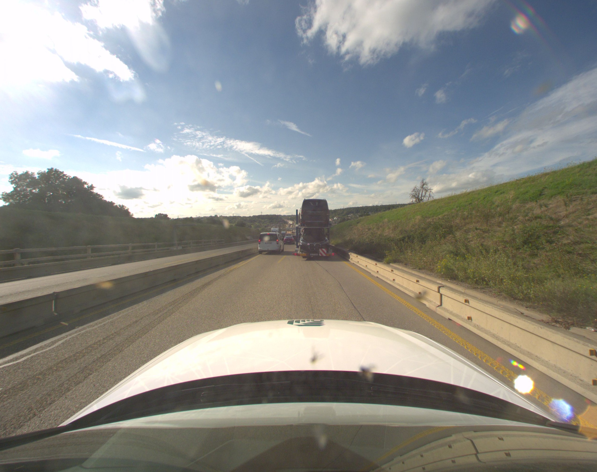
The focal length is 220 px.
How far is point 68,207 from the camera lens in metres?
73.4

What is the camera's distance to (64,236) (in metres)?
43.6

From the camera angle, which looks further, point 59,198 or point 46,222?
point 59,198

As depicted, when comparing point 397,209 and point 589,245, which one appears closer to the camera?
point 589,245

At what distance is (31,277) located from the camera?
9.46 meters

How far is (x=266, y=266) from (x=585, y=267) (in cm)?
1040

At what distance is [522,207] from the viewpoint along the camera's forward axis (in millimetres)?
13629

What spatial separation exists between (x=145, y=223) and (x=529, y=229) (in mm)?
92177

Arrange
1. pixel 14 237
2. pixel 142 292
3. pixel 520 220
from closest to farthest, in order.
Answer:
pixel 142 292, pixel 520 220, pixel 14 237

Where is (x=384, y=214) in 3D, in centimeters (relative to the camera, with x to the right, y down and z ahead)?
(1582, -386, 4303)

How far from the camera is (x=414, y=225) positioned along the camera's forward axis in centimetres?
2071

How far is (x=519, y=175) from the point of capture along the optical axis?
19897 mm

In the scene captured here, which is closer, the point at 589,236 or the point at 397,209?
the point at 589,236

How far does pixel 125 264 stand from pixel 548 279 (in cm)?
1760

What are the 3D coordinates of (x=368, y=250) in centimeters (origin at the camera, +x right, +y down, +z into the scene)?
(500, 118, 1709)

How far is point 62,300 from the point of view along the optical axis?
4294 millimetres

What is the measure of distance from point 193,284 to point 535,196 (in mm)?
19679

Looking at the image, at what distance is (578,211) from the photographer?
10182mm

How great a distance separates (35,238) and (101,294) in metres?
52.3

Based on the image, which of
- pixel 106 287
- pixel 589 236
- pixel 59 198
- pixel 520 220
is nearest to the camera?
pixel 106 287

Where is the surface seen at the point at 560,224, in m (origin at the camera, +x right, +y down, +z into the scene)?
(11.52, -0.47, 9.97)

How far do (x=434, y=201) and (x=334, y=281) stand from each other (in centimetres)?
2827

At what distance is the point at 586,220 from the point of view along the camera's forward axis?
924cm
